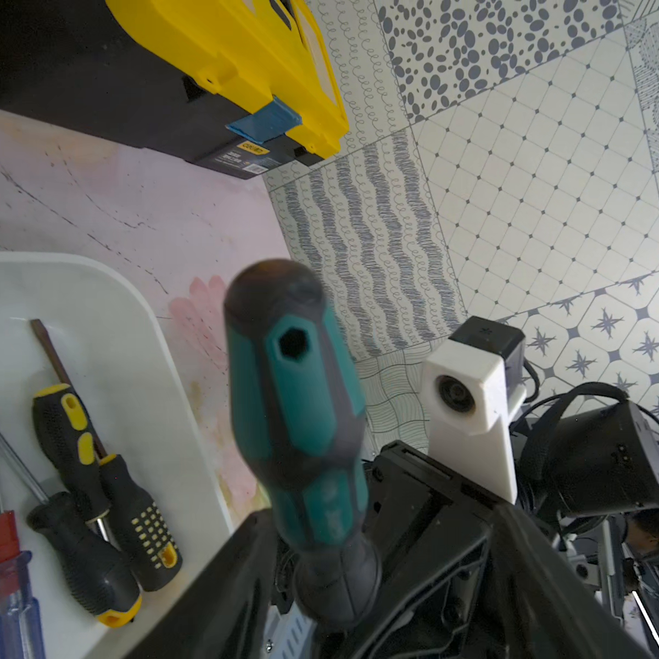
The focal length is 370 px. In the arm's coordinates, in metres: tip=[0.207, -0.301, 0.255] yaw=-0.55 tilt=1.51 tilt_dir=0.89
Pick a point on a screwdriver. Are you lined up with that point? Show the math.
Screwdriver: at (136, 520)
Spot straight below the gripper: left of the picture
Offset right in the picture ≈ 0.066 m
Offset up in the picture ≈ 0.085 m
Picture right, in the arm's axes = (cos(yaw), sin(yaw)) = (cos(-0.55), sin(-0.55)) = (0.853, -0.523)
Picture up, in the arm's axes = (-sin(yaw), cos(yaw)) = (0.523, 0.853)
Move = offset right × picture right + offset up × picture up = 0.066 × (0.853, -0.523) + 0.085 × (0.523, 0.853) = (0.101, 0.038) m
New position = tip + move = (0.207, -0.301) + (0.101, 0.038) = (0.308, -0.263) m
Distance to move = √(0.101² + 0.038²) = 0.108 m
Lined up (within 0.02 m)? 0.108 ≥ 0.02, so no
